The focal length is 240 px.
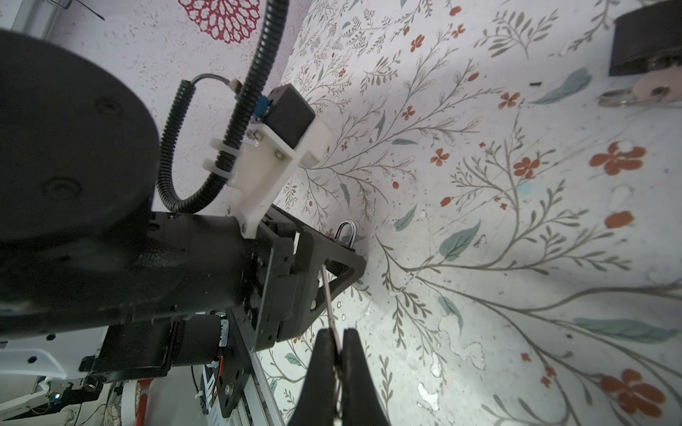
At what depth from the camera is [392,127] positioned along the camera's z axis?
239mm

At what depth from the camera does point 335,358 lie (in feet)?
0.271

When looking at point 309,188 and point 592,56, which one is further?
point 309,188

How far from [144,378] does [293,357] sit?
0.181m

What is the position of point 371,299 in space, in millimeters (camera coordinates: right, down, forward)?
(27, 71, 197)

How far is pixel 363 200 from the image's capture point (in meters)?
0.238

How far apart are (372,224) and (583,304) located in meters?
0.141

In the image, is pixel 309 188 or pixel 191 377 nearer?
pixel 309 188

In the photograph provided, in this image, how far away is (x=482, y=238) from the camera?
0.491 ft

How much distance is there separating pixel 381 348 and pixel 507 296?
9.3 cm

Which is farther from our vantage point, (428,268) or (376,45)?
(376,45)

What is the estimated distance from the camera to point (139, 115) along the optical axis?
0.072m

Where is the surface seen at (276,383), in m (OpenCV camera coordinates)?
(-0.067, 0.176, 0.254)

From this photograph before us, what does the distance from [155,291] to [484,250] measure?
0.592 feet

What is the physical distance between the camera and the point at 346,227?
0.805 ft

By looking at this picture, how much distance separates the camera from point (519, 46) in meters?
0.168

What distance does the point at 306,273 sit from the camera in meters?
0.146
